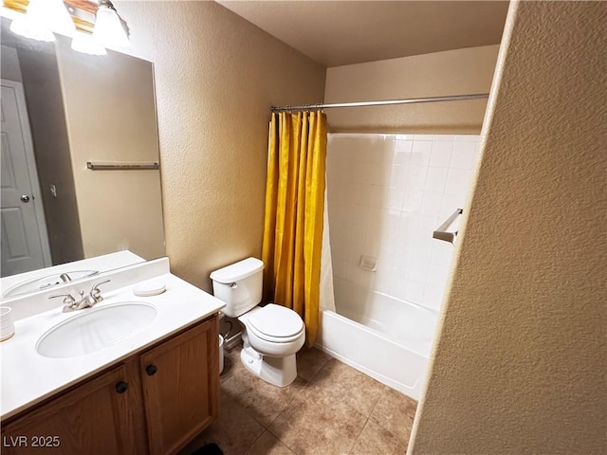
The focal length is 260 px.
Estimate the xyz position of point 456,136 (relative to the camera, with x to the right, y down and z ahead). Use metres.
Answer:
(1.15, -0.68, 1.97)

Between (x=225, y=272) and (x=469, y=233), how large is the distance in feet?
5.40

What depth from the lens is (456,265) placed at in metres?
0.45

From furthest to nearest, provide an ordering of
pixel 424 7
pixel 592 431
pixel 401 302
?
pixel 401 302 > pixel 424 7 > pixel 592 431

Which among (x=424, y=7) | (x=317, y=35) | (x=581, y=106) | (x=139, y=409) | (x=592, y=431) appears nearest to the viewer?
(x=581, y=106)

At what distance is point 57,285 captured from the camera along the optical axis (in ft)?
3.94

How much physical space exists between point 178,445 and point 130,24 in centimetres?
201

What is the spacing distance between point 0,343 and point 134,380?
1.60ft

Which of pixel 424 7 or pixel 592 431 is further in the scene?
pixel 424 7

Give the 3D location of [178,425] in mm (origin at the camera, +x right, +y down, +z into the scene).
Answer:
(-580, 919, 1221)

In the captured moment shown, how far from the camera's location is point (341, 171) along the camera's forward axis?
256 cm

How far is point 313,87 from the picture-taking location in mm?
2363

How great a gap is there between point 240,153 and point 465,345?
1761 millimetres

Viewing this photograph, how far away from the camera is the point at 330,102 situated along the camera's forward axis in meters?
2.53

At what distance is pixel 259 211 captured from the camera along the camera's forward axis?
2152 mm

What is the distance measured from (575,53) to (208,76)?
172 cm

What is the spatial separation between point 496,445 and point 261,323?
142 centimetres

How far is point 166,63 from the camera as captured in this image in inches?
55.7

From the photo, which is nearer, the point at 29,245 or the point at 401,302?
the point at 29,245

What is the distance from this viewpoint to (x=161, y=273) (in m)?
1.57

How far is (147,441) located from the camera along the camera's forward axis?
1.10 m

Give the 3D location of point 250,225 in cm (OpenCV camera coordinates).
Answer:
(-42, -2, 211)

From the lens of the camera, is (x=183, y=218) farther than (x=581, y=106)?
Yes
